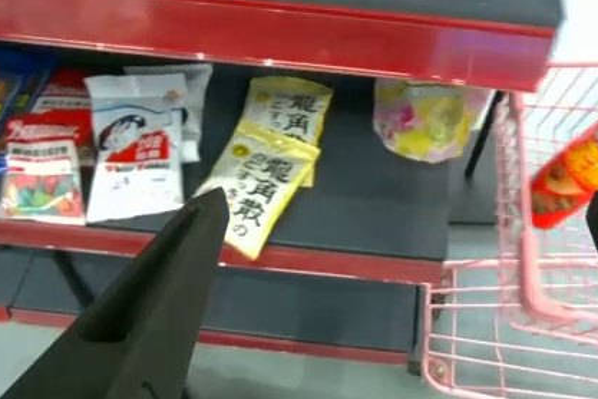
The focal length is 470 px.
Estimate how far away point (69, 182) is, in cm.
65.4
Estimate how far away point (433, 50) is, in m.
0.287
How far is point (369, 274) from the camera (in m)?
0.669
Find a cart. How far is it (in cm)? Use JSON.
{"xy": [529, 350], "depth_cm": 110.0}
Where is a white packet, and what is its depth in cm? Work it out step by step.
Position in the image: (136, 101)
Edges: (135, 77), (136, 216)
Apparent size = sqrt((136 - 135)^2 + (216 - 77)^2) = 139 px
Real size: about 20.7 cm
Depth = focal length * real size / apparent size = 470 * 20.7 / 139 = 70.0 cm
